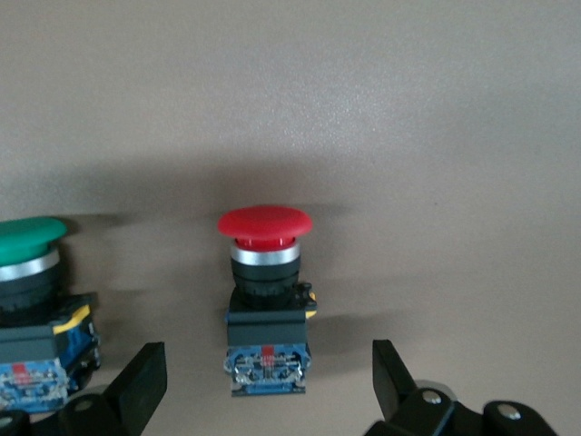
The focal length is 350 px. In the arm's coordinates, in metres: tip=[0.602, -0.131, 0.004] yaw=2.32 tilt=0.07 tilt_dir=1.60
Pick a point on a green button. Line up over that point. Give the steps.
Green button: pixel (27, 300)
Where the gripper would land: (269, 347)
Offset right in the image: about -0.098 m
Offset up in the image: about 0.031 m
Image right, in the arm's axes = (cos(yaw), sin(yaw)) = (cos(2.32), sin(2.32)) = (-0.681, 0.732)
Image up, in the arm's axes = (-sin(yaw), cos(yaw)) = (-0.732, -0.681)
Move = offset right * image right + offset up * image up = -0.098 * (-0.681, 0.732) + 0.031 * (-0.732, -0.681) = (0.044, -0.093) m
New position = tip + move = (0.602, -0.131) + (0.044, -0.093) = (0.646, -0.224) m
Length of the move = sqrt(0.044^2 + (-0.093)^2) = 0.103 m
Already lined up (within 0.02 m)? 0.103 >= 0.02, so no
